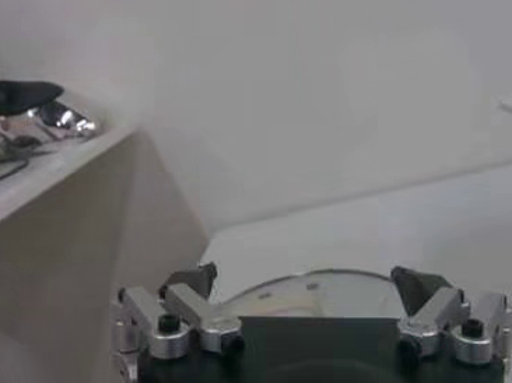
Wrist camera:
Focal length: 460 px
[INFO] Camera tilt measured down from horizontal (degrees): 20
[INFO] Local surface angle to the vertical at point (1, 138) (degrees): 4
